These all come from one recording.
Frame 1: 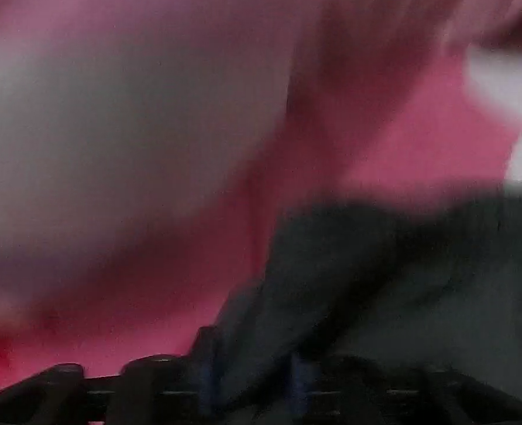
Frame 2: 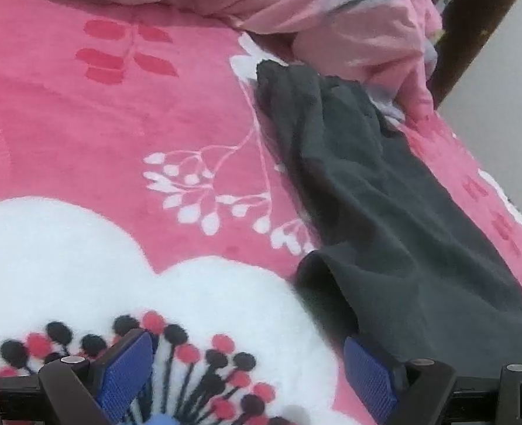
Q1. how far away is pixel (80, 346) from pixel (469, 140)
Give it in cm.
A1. approximately 201.9 cm

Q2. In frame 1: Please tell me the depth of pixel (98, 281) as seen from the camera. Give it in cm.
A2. approximately 16.9 cm

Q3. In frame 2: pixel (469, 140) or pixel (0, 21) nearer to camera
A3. pixel (0, 21)

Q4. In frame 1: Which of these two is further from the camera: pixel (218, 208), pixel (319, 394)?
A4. pixel (218, 208)

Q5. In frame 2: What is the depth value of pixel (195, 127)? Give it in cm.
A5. approximately 32.1 cm

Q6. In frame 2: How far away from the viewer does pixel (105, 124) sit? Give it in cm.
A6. approximately 25.9 cm

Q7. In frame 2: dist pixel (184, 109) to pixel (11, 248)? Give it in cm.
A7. approximately 21.3 cm

